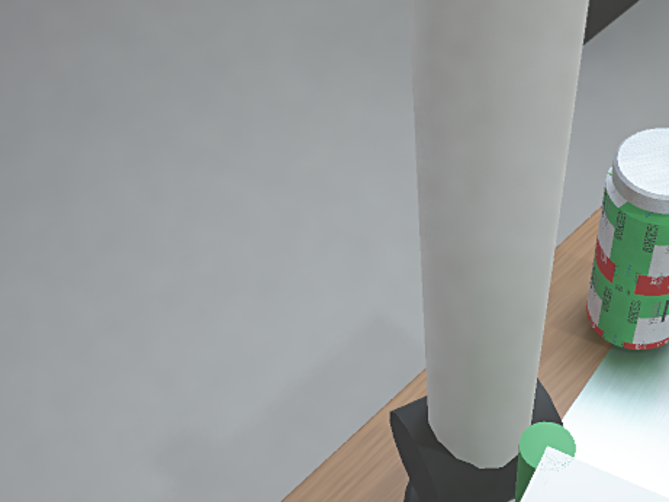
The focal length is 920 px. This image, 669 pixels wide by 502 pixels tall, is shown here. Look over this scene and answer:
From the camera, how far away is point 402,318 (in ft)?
5.466

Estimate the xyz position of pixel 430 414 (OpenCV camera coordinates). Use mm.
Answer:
(46, 79, 440)

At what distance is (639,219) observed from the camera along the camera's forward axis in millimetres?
529

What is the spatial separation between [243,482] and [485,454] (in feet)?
3.656

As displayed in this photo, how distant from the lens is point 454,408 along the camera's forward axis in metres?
0.405

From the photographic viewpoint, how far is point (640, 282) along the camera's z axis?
56.5 centimetres

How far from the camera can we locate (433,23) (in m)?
0.251

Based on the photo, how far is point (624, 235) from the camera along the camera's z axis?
54.5 cm

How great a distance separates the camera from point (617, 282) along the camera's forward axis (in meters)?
0.577

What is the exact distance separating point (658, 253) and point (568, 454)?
270 millimetres

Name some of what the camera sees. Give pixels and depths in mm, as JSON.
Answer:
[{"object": "jar", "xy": [652, 235], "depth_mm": 533}]

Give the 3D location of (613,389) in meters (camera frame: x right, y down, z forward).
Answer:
(0.185, 0.092, 0.606)

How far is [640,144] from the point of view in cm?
54.0
